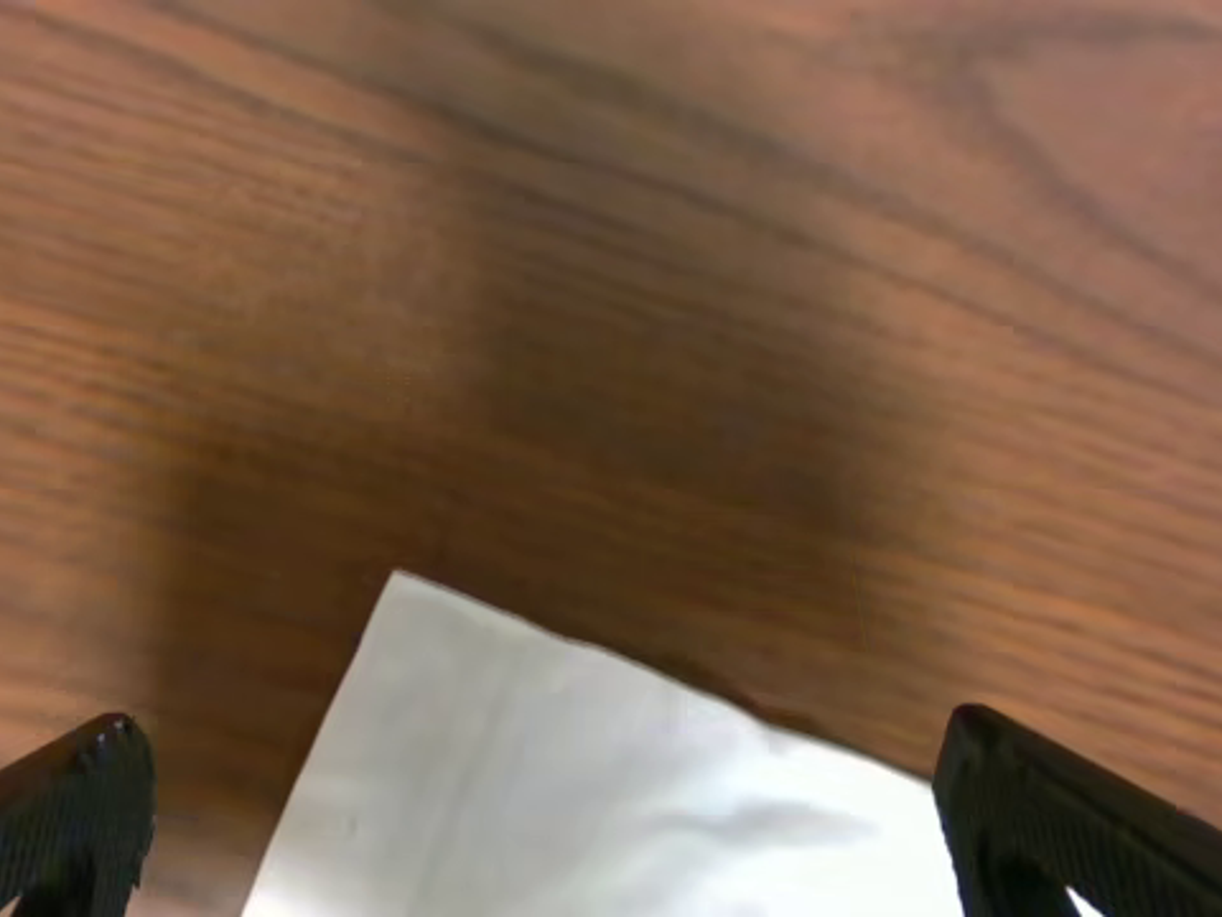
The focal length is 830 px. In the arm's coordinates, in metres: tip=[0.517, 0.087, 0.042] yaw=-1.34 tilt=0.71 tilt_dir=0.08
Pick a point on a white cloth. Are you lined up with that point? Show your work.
White cloth: pixel (533, 785)
Where the gripper would land, going straight down: (488, 724)
Gap right in the picture ≈ 0.008 m
Gap up in the picture ≈ -0.010 m
Picture right, in the arm's axes = (cos(yaw), sin(yaw)) = (cos(-1.34), sin(-1.34)) = (0.229, -0.973)
Picture up, in the arm's axes = (-sin(yaw), cos(yaw)) = (0.973, 0.229)
Move = gap right * picture right + gap up * picture up = 0.008 * (0.229, -0.973) + (-0.010) * (0.973, 0.229) = (-0.008, -0.010) m
New position = tip + move = (0.517, 0.087) + (-0.008, -0.010) = (0.509, 0.077) m
Length of the move = sqrt((-0.008)^2 + (-0.010)^2) = 0.013 m
Lined up (within 0.02 m)? 0.013 < 0.02, so yes
